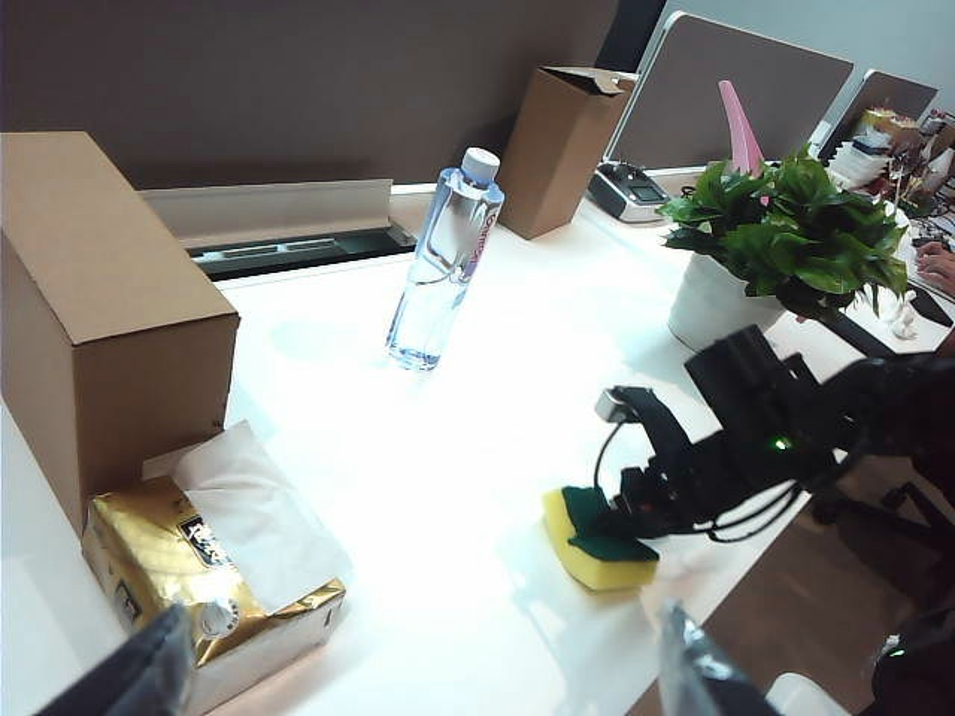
Is the sponge at column 605, row 563 at a larger or smaller distance from the camera than the white pot at column 711, row 309? Say farther or closer. closer
When the bottle at column 466, row 205 is moved to the sponge at column 605, row 563, is the motion up or down in the image? down
On screen, must the white pot at column 711, row 309 move down or up to reach the sponge at column 605, row 563? down
The bottle at column 466, row 205 is the destination. Which way should the potted plant at column 778, row 237 be pushed: left or right? left
to bring the bottle at column 466, row 205 to the white pot at column 711, row 309, closer to camera or farther from camera? farther
Image-space vertical direction needed to move the potted plant at column 778, row 237 onto the sponge at column 605, row 563: up or down? down
Keeping the white pot at column 711, row 309 where it is, which way must the bottle at column 466, row 205 be moved to reach it, right or left? right
